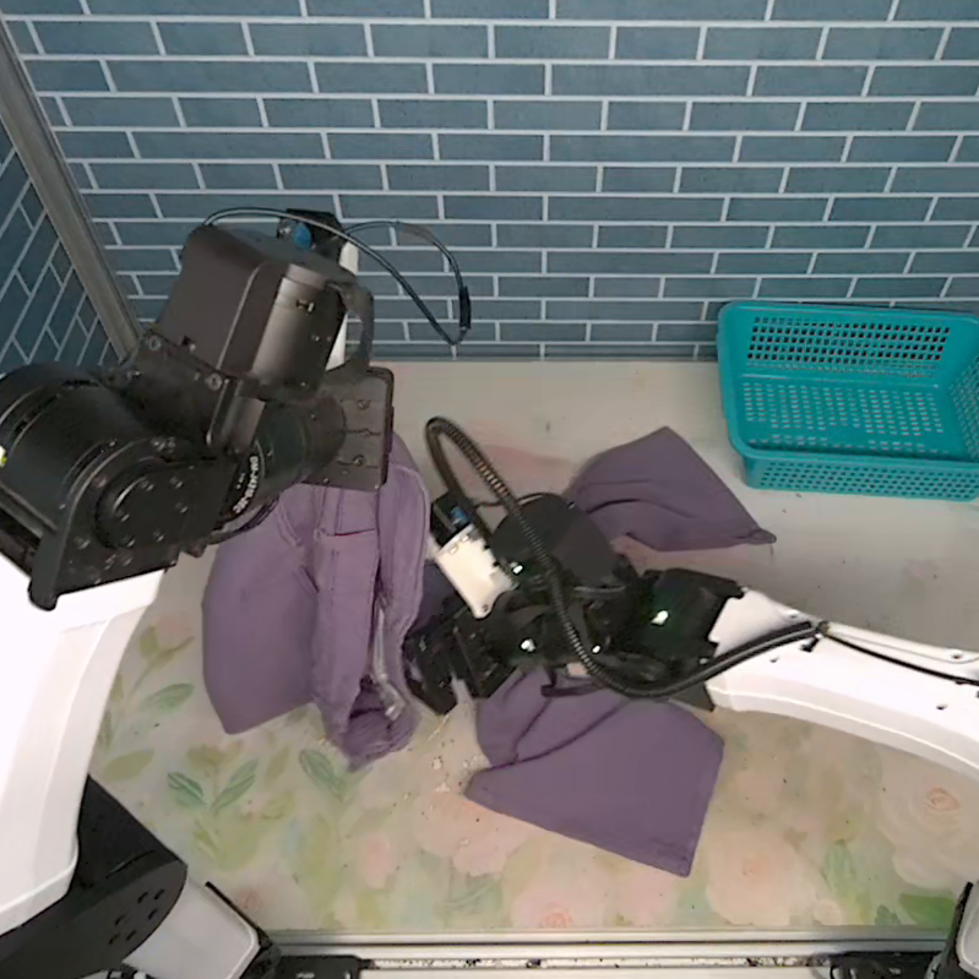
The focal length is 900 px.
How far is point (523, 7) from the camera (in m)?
0.89
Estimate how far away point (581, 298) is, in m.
1.19
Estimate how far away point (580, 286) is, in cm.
117.6
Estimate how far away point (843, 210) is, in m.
1.08
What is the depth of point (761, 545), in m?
1.03
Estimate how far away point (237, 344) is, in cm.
36.5
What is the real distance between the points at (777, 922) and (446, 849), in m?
0.30
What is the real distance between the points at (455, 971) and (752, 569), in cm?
50.7
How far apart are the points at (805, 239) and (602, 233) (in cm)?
25.3
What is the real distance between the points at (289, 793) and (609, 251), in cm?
71.3
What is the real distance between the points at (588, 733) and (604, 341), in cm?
56.3
